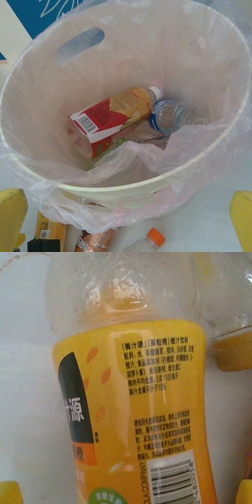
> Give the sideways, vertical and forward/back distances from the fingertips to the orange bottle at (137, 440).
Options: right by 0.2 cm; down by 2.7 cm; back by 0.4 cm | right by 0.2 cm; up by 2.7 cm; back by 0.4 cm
right by 0.2 cm; up by 2.7 cm; back by 0.4 cm
